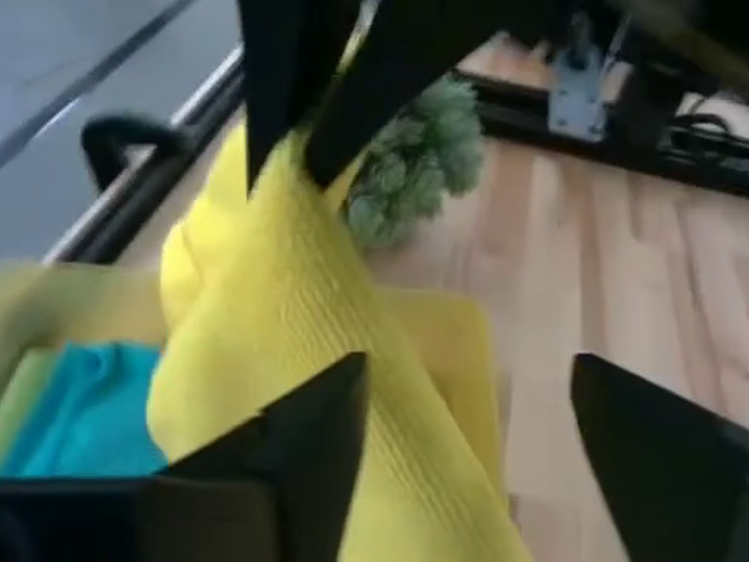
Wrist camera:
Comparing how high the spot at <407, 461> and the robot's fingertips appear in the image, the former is lower.
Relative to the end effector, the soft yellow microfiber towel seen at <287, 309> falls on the left.
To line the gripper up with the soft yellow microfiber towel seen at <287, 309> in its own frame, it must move 1 centimeter up.
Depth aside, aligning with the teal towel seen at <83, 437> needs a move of 17 centimeters left and 9 centimeters down.
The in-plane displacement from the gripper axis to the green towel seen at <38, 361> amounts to 21 centimeters left and 7 centimeters down.
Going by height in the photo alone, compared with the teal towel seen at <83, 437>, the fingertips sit higher.
